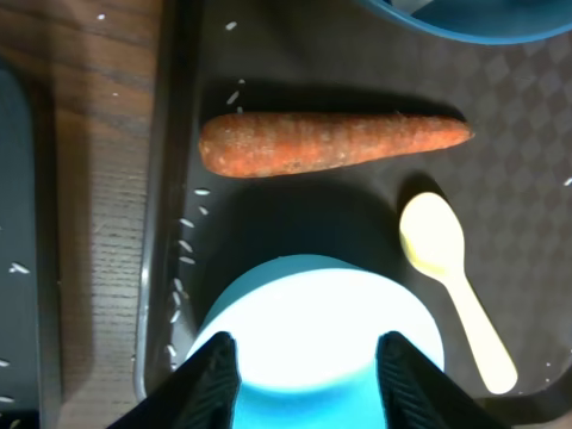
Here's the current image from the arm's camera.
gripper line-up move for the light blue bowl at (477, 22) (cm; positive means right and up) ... 7, 7
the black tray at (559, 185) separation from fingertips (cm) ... 20
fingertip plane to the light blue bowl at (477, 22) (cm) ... 10
